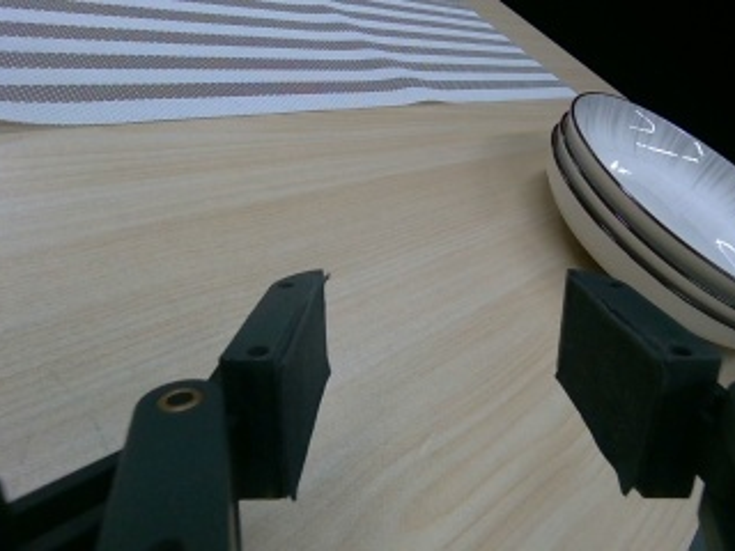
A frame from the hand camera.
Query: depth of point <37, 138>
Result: About 180 millimetres.
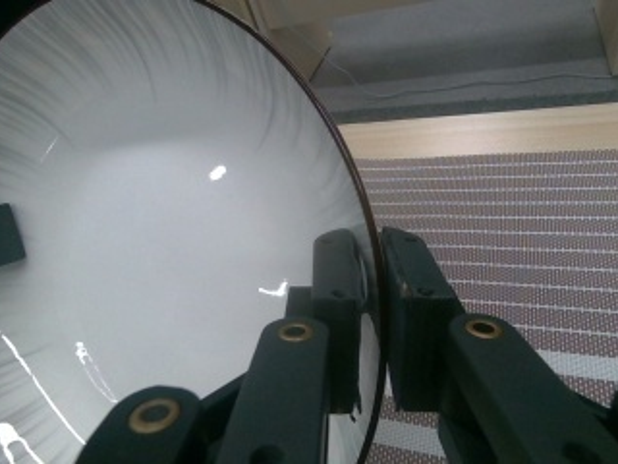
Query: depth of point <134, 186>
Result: About 166 millimetres.
